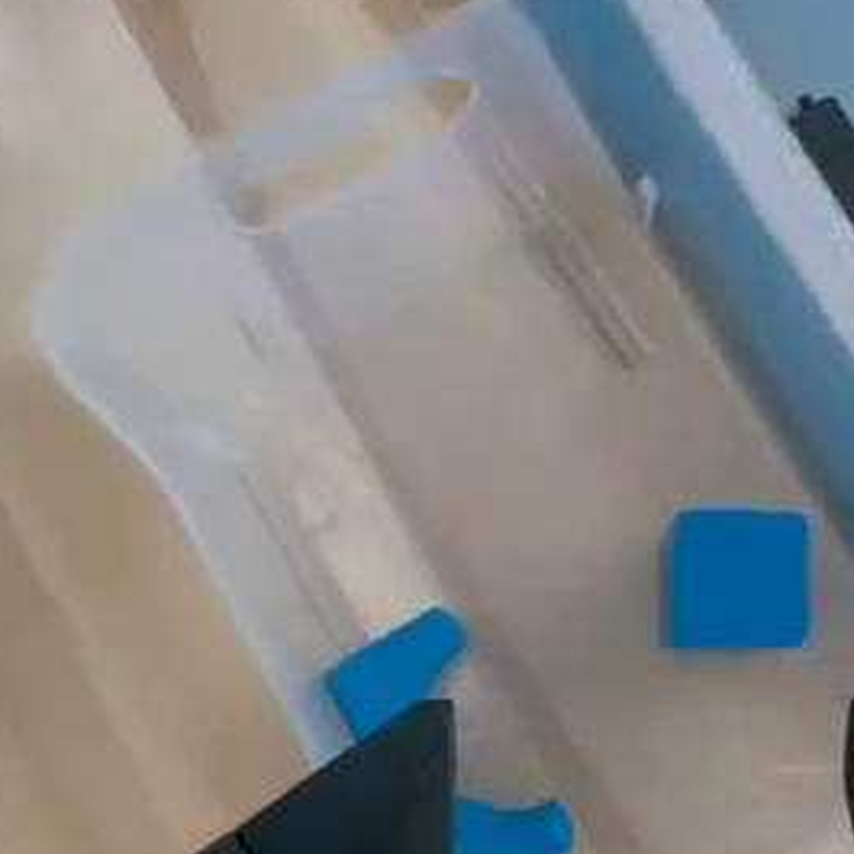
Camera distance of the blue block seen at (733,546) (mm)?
About 231 millimetres

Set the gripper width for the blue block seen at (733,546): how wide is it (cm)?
About 3.1 centimetres

